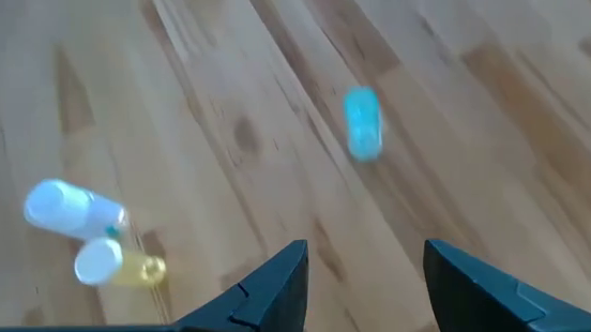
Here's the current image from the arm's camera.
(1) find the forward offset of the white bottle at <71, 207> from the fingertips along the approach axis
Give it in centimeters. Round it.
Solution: 12cm
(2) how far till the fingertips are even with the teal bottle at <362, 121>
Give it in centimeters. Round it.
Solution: 14cm
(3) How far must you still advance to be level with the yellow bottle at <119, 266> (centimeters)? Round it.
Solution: 8cm
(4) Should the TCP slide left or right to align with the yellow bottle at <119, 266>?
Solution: Left
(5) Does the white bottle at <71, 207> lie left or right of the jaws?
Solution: Left
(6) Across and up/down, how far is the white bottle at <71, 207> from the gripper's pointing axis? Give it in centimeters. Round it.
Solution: Left: 19cm, then down: 3cm
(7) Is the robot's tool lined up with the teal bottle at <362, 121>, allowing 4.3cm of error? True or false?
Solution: True
